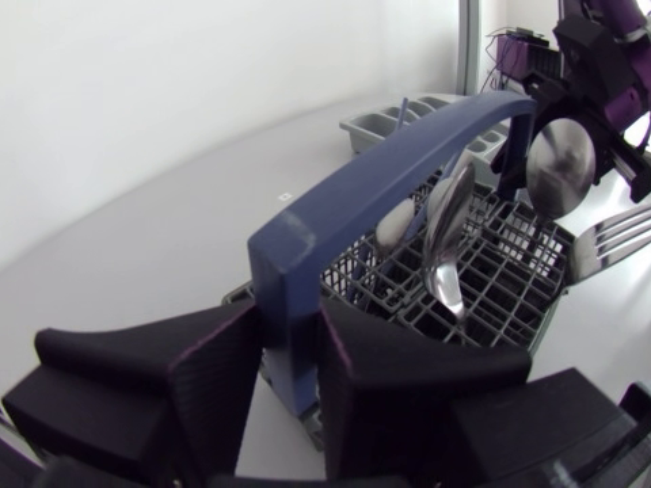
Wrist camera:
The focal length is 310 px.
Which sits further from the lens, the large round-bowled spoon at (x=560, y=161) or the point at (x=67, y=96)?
point at (x=67, y=96)
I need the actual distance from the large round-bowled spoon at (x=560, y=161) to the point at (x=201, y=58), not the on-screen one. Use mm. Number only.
613
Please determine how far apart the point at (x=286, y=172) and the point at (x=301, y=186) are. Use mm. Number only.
56
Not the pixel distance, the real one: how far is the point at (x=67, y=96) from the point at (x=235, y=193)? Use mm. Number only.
369
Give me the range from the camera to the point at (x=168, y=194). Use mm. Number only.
492
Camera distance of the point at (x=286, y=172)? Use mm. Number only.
510
